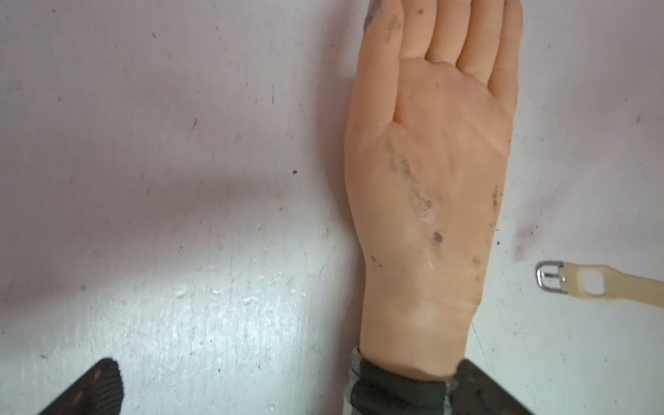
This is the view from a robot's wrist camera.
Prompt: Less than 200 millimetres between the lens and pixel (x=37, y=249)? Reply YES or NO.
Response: YES

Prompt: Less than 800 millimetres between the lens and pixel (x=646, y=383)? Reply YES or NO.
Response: YES

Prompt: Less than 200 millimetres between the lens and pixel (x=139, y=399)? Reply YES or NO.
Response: YES

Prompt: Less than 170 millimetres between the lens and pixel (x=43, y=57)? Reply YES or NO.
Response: YES

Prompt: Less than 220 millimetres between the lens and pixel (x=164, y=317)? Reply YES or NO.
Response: YES

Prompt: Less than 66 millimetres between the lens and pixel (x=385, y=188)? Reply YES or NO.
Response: NO

